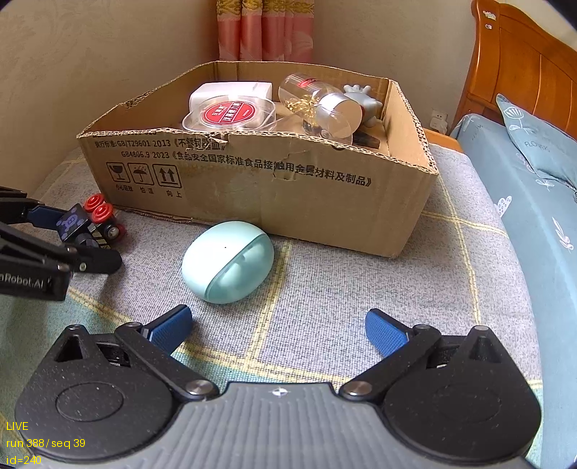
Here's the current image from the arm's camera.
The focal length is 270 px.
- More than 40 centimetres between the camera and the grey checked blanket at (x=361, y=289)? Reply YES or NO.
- NO
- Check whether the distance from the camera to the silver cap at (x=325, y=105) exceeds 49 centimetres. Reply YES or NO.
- NO
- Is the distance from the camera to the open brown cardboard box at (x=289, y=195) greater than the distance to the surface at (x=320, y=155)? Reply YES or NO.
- YES
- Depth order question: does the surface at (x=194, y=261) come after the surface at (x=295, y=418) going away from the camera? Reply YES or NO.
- YES
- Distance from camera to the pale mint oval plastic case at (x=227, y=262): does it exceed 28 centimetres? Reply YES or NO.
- NO
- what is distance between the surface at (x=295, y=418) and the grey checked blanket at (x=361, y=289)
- 12.6 centimetres
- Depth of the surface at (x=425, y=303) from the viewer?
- 15.7 centimetres
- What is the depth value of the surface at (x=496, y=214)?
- 22.1 centimetres
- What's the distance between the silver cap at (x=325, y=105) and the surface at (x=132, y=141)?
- 15.5 centimetres
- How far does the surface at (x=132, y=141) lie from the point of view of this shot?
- 14.5 centimetres
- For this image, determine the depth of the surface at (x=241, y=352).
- 13.7 centimetres
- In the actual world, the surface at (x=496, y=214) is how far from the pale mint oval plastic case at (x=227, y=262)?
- 28.0 centimetres
